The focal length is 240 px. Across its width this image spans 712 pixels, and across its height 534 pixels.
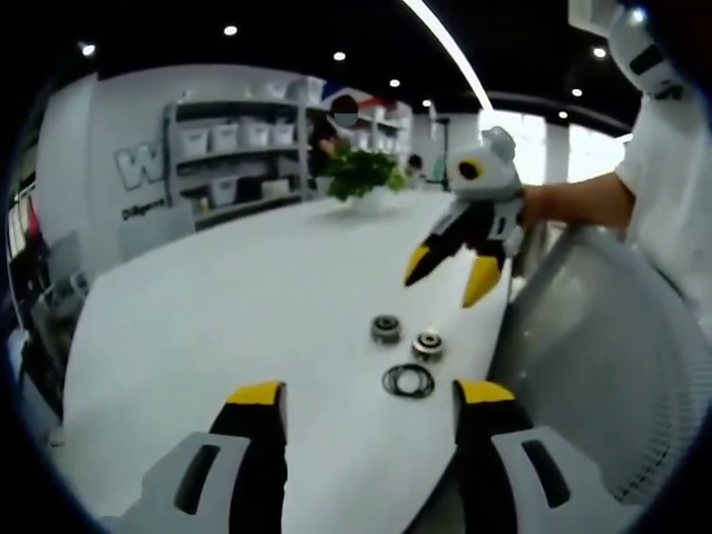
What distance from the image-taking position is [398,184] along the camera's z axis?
0.925m

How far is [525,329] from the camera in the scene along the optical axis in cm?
27.7

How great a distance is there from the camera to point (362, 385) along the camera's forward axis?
236mm

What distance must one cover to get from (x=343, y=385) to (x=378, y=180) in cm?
80.1

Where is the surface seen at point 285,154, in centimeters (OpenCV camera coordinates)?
(-100.9, -153.6, 265.2)

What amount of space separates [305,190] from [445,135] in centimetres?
157.7

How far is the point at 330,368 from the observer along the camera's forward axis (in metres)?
0.258

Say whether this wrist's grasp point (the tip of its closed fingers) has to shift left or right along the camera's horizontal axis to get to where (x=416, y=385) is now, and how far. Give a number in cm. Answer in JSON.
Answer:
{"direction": "right", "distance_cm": 5.4}

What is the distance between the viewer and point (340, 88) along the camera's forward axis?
9.591ft

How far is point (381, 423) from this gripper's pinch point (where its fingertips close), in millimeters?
114

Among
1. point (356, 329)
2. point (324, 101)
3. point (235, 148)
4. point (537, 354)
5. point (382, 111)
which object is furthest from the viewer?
point (382, 111)

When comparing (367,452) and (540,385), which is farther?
(540,385)

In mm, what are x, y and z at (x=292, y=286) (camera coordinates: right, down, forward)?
(-137, 24, 437)

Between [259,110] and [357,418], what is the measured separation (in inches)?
112.72

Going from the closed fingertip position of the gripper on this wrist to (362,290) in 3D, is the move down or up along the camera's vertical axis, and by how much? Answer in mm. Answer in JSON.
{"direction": "up", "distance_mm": 28}

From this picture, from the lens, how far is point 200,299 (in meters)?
0.390

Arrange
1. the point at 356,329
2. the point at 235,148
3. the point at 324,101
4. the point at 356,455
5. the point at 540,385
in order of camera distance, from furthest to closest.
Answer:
the point at 324,101
the point at 235,148
the point at 356,329
the point at 540,385
the point at 356,455

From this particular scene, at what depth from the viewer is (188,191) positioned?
1904 millimetres

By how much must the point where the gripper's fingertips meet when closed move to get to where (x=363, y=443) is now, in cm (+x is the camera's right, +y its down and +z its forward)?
(-0.4, 9.3, 5.7)

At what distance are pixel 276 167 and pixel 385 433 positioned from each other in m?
3.092

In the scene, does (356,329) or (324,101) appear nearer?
(356,329)

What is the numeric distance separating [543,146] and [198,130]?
5.522 meters

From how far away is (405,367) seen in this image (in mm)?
256

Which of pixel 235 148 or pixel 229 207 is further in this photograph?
pixel 229 207

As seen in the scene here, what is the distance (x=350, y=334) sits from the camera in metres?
0.315

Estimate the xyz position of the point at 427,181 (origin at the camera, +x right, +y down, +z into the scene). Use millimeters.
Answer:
(594, -855, 2038)

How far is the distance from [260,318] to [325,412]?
198 millimetres
